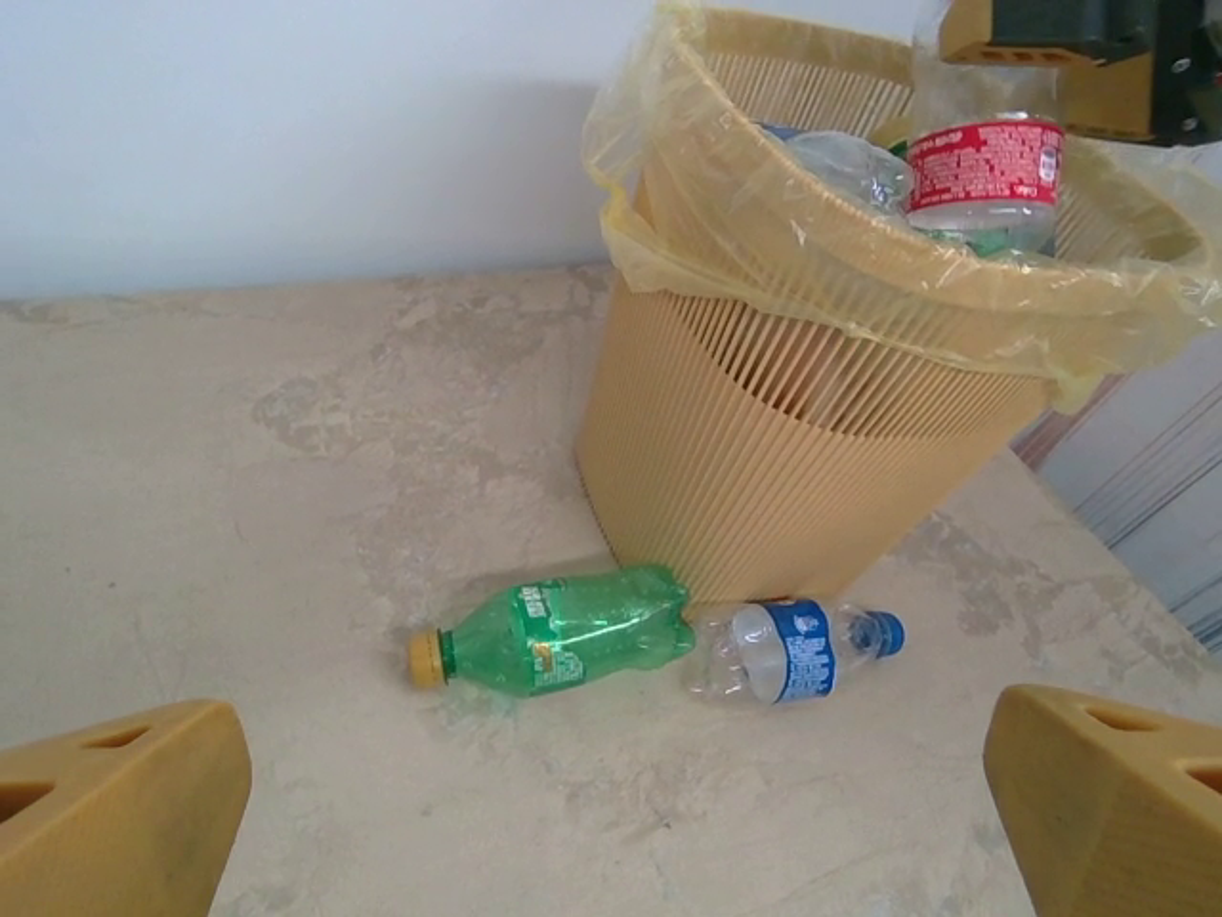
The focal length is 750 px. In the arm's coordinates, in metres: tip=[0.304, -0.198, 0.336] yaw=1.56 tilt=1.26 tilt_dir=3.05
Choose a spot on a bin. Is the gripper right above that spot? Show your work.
Bin: pixel (764, 461)
Spot straight below the gripper: below the image
Gap right in the image: about 0.120 m
Gap up in the image: about 0.218 m
Image right, in the arm's axes = (cos(yaw), sin(yaw)) = (cos(1.56), sin(1.56)) = (0.011, 1.000)
Image up, in the arm's axes = (-sin(yaw), cos(yaw)) = (-1.000, 0.011)
Move = gap right * image right + gap up * image up = 0.120 * (0.011, 1.000) + 0.218 * (-1.000, 0.011) = (-0.217, 0.122) m
Goal = tip + move = (0.304, -0.198) + (-0.217, 0.122) = (0.087, -0.076) m
Length of the move = sqrt((-0.217)^2 + 0.122^2) = 0.249 m
Lined up (within 0.02 m)? 0.249 >= 0.02, so no
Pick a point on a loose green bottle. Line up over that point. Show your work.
Loose green bottle: pixel (556, 637)
Spot straight below the gripper: below the image
Gap right in the image: about 0.043 m
Gap up in the image: about 0.175 m
Image right, in the arm's axes = (cos(yaw), sin(yaw)) = (cos(1.56), sin(1.56)) = (0.011, 1.000)
Image up, in the arm's axes = (-sin(yaw), cos(yaw)) = (-1.000, 0.011)
Move = gap right * image right + gap up * image up = 0.043 * (0.011, 1.000) + 0.175 * (-1.000, 0.011) = (-0.175, 0.045) m
Goal = tip + move = (0.304, -0.198) + (-0.175, 0.045) = (0.129, -0.153) m
Length of the move = sqrt((-0.175)^2 + 0.045^2) = 0.181 m
Lined up to begin with (within 0.02 m)? 0.181 >= 0.02, so no
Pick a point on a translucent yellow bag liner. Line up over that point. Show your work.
Translucent yellow bag liner: pixel (898, 287)
Spot straight below the gripper: below the image
Gap right in the image: about 0.120 m
Gap up in the image: about 0.200 m
Image right, in the arm's axes = (cos(yaw), sin(yaw)) = (cos(1.56), sin(1.56)) = (0.011, 1.000)
Image up, in the arm's axes = (-sin(yaw), cos(yaw)) = (-1.000, 0.011)
Move = gap right * image right + gap up * image up = 0.120 * (0.011, 1.000) + 0.200 * (-1.000, 0.011) = (-0.199, 0.122) m
Goal = tip + move = (0.304, -0.198) + (-0.199, 0.122) = (0.105, -0.076) m
Length of the move = sqrt((-0.199)^2 + 0.122^2) = 0.233 m
Lined up to begin with (within 0.02 m)? 0.233 >= 0.02, so no
